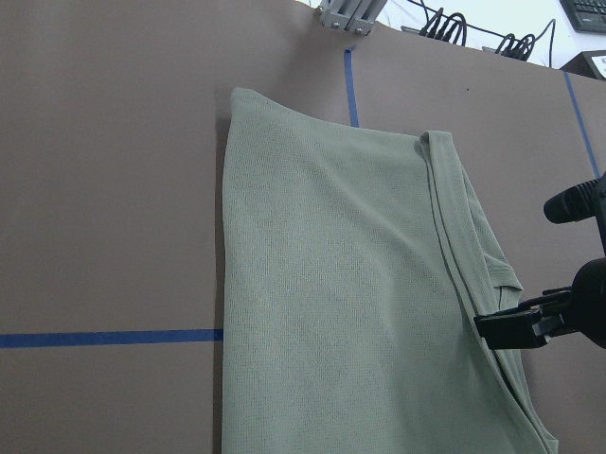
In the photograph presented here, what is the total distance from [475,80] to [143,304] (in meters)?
0.53

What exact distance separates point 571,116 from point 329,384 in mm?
576

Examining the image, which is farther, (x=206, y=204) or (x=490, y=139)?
(x=490, y=139)

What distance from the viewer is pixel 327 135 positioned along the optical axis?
0.49 metres

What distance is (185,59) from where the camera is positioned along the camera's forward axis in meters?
0.47

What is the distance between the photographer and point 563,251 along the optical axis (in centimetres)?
56.9

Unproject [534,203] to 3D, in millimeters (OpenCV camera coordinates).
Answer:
(304, -34, 580)

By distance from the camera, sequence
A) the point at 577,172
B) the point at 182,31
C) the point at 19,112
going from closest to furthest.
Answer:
the point at 19,112, the point at 182,31, the point at 577,172

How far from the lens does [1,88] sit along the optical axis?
386mm

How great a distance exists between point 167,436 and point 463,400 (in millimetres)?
281

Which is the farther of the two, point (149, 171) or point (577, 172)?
point (577, 172)

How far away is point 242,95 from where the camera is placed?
45.9 centimetres

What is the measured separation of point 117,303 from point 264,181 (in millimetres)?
178

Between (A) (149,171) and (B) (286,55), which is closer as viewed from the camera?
(A) (149,171)

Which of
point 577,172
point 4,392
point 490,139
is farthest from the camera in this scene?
point 577,172

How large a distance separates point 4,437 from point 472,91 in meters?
0.64

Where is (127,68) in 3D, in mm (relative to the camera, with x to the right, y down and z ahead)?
(-175, -160, 436)

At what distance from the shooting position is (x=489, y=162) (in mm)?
578

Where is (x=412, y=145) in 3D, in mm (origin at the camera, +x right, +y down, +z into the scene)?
(132, -102, 534)

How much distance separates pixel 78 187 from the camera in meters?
0.38

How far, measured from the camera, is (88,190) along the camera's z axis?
0.38m

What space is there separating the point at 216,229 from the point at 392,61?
341 mm

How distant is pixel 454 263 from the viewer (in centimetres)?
49.2
